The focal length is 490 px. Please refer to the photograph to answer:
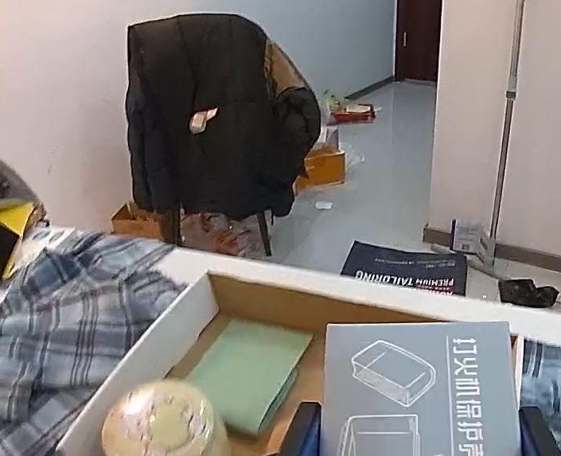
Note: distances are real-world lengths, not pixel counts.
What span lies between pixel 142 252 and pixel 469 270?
54.56 inches

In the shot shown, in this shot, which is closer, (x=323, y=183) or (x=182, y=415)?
(x=182, y=415)

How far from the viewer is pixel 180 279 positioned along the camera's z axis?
0.46 m

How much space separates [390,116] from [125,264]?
3.08 m

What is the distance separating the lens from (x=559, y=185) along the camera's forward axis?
1.43 meters

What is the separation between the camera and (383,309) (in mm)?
317

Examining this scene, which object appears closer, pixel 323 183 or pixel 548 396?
pixel 548 396

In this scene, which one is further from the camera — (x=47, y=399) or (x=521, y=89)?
(x=521, y=89)

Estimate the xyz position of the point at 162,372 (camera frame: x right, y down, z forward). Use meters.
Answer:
(-0.088, 0.099, 0.333)

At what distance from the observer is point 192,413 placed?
0.25 m

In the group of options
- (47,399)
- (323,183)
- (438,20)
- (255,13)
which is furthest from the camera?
(438,20)

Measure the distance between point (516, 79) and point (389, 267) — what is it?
0.78 meters

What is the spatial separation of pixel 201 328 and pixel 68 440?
144 millimetres

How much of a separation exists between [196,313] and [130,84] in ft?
4.33

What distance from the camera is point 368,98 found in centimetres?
378.7

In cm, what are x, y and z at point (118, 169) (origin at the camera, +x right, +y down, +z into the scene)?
(-72.3, -26.3, 206.8)

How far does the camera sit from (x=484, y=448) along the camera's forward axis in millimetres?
90

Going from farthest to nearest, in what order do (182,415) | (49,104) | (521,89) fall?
1. (49,104)
2. (521,89)
3. (182,415)

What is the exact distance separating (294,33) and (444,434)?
310.8 centimetres

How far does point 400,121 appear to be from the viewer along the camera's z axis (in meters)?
3.19

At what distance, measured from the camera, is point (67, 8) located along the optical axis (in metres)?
1.63

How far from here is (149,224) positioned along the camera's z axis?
186.9 cm

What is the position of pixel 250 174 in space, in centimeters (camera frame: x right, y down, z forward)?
(-9.7, -16.4, 151.8)
